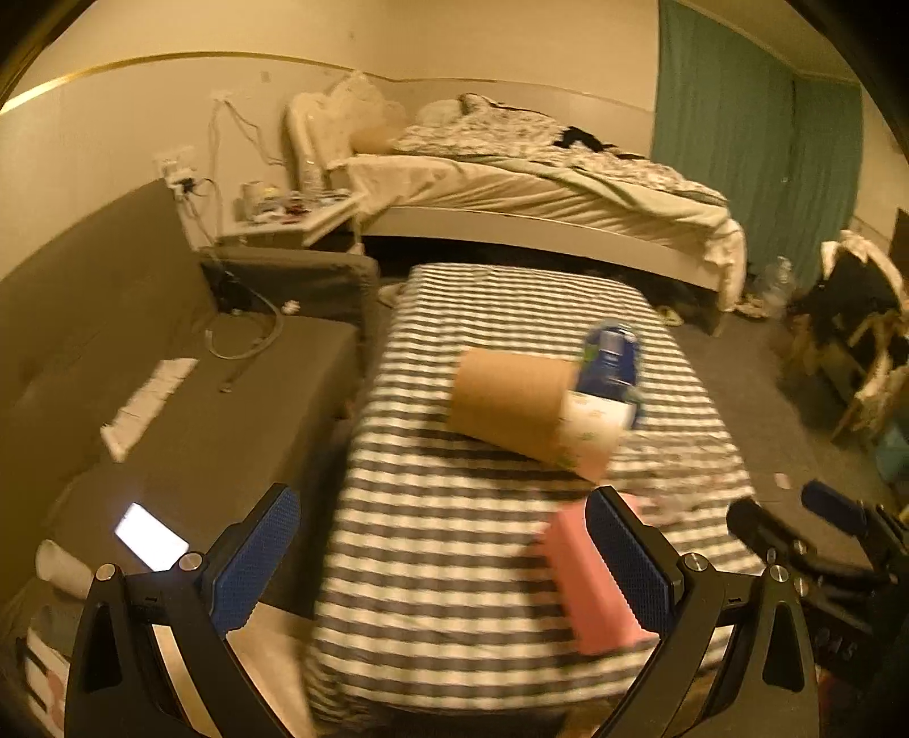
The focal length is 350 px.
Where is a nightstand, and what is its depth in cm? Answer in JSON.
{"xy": [304, 234], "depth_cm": 93.6}
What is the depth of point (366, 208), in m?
1.337
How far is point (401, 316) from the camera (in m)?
0.441
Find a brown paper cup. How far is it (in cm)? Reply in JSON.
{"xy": [506, 398], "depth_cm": 24.9}
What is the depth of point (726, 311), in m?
1.255
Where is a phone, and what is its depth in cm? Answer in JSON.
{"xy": [171, 546], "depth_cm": 36.8}
